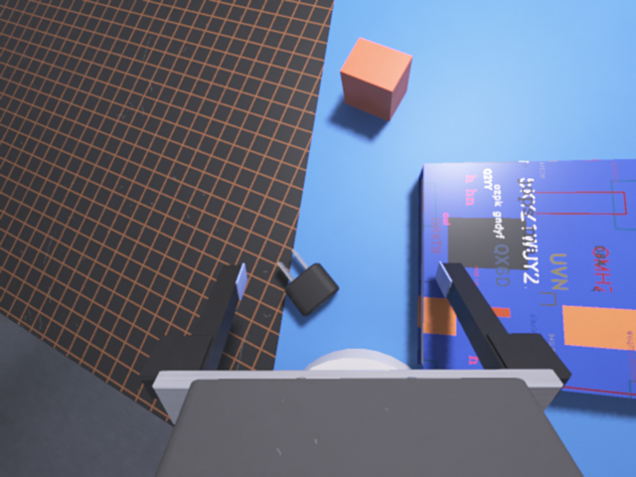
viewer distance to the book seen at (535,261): 6.1 inches
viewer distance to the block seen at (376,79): 6.9 inches
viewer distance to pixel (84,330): 9.0 inches
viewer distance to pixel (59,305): 9.4 inches
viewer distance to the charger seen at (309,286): 7.2 inches
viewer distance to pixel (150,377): 3.9 inches
